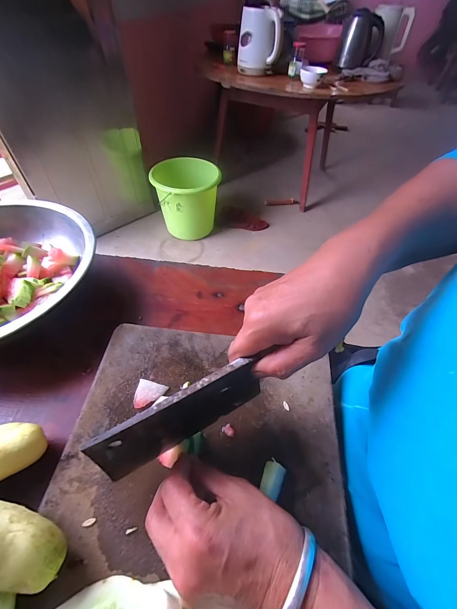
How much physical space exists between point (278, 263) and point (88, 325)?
3.768 ft

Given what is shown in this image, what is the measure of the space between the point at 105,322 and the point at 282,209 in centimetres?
153.0

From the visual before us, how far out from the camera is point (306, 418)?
0.30 m

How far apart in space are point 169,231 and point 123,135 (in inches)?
19.31

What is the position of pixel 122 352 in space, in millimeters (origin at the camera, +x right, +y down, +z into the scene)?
(-133, 60, 341)

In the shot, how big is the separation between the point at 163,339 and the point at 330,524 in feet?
0.84

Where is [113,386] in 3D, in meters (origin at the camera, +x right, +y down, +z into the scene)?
(-0.134, 0.095, 0.315)

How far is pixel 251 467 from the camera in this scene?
0.863 ft

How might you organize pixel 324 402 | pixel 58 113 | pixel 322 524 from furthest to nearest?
pixel 58 113
pixel 324 402
pixel 322 524

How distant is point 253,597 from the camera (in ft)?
0.56

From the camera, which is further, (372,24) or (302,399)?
(372,24)

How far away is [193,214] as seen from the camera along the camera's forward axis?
1341mm

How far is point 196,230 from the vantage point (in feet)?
4.70

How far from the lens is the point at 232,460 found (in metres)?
0.27

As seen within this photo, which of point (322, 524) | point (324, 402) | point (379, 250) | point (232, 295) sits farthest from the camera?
point (232, 295)

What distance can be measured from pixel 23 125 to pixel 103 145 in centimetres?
32.0

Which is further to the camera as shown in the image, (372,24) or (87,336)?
(372,24)

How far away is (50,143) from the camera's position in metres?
1.15

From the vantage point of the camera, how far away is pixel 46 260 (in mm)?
420

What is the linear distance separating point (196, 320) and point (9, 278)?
287 mm

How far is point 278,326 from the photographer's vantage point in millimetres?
198

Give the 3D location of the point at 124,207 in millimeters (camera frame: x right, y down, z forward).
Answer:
(-564, -527, 1479)
